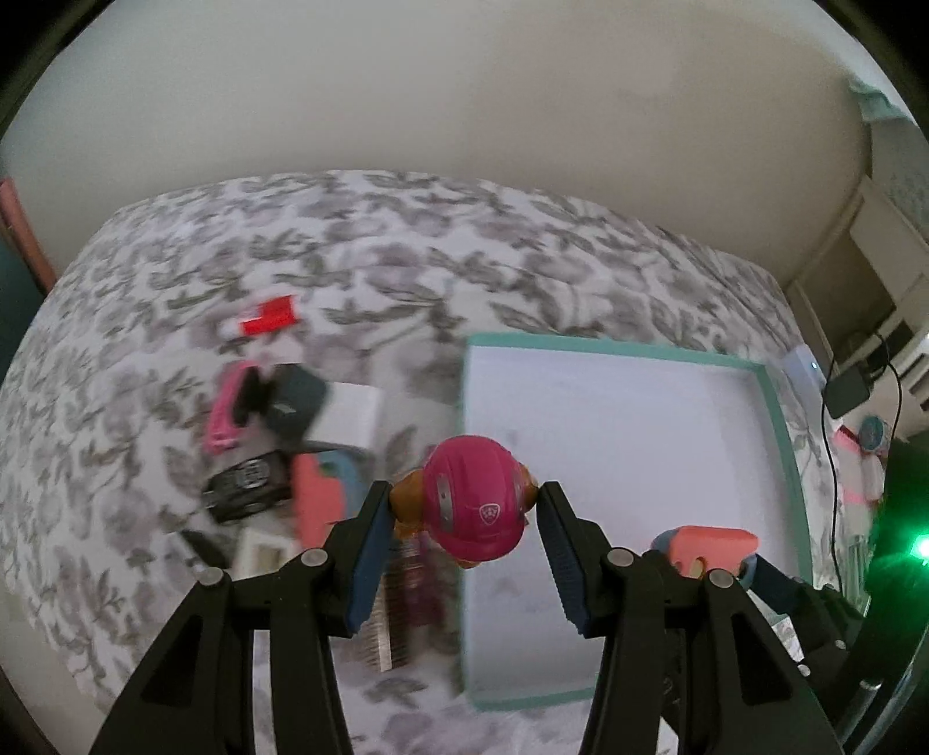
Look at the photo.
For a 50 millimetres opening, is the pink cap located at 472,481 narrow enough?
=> yes
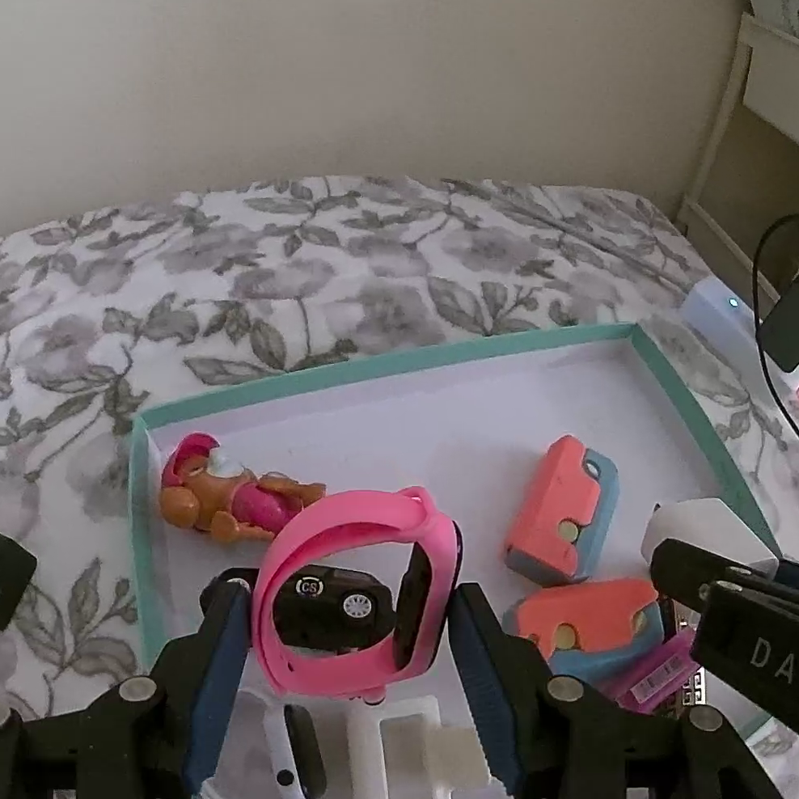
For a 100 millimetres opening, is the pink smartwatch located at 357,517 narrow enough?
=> yes
